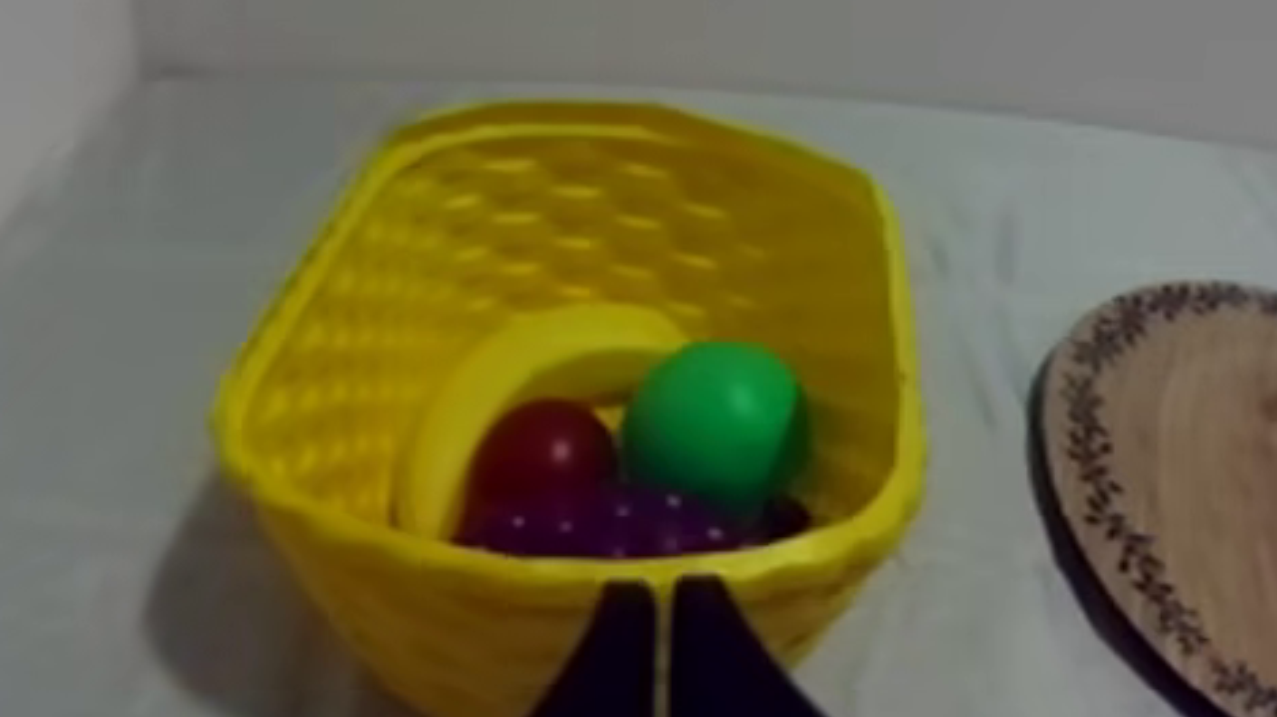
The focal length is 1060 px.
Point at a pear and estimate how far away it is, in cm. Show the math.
Location: (713, 425)
Endpoints: (637, 393), (807, 450)
Apparent size = sqrt((807 - 637)^2 + (450 - 393)^2) = 179 px
True size: about 5.9 cm
Distance = focal length * true size / apparent size = 1060 * 5.9 / 179 = 34.9 cm
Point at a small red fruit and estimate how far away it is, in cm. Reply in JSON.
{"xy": [539, 460], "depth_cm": 32.9}
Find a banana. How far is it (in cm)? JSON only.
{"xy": [512, 378], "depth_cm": 38.0}
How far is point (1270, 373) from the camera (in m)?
0.43
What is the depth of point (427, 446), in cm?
35.4
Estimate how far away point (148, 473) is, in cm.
36.4
